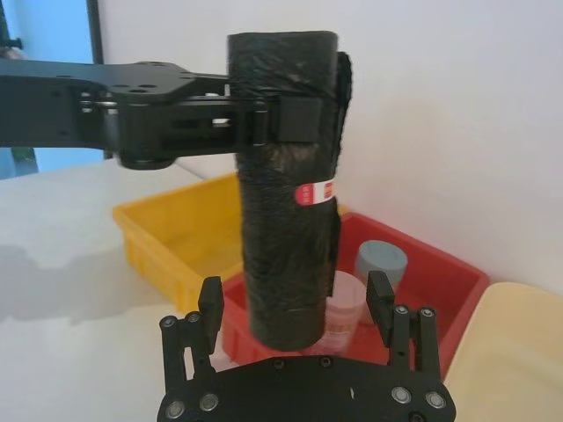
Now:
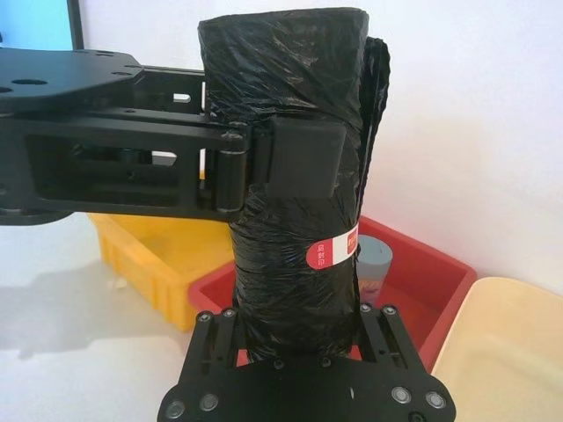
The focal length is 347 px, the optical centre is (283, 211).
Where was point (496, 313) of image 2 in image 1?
[509, 318]
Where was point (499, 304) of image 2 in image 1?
[512, 309]
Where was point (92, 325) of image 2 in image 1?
[119, 326]
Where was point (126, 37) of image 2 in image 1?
[144, 46]
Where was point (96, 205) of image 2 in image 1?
moved
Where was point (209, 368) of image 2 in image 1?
on the gripper
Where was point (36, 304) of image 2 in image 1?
[66, 306]
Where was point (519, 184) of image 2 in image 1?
[532, 191]
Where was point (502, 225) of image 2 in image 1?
[515, 231]
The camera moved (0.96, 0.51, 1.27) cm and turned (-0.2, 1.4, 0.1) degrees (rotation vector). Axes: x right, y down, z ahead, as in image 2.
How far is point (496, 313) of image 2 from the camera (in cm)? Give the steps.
Same point in image 1: (509, 318)
Lens distortion: small
With the camera's turn undone = (509, 318) rotated by (0.2, -1.4, -0.1) degrees = (497, 315)
Shift in y = 315 − 313 = 2 px, too small to triangulate
Estimated depth ≈ 34.6 cm
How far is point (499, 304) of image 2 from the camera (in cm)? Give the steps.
Same point in image 1: (512, 309)
Lens distortion: small
With the camera's turn undone = (512, 309) rotated by (0.2, -1.4, -0.1) degrees = (500, 306)
Shift in y = 306 − 304 = 2 px, too small to triangulate
Estimated depth ≈ 34.2 cm
